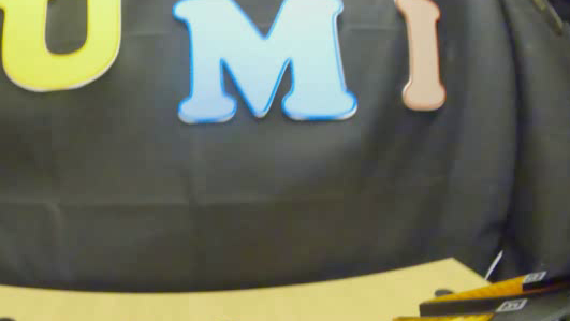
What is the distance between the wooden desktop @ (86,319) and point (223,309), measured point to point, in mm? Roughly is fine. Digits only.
254
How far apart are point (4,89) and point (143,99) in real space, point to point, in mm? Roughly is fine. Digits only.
334
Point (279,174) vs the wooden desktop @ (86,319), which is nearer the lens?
wooden desktop @ (86,319)
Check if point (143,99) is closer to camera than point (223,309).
No
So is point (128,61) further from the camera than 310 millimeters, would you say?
Yes
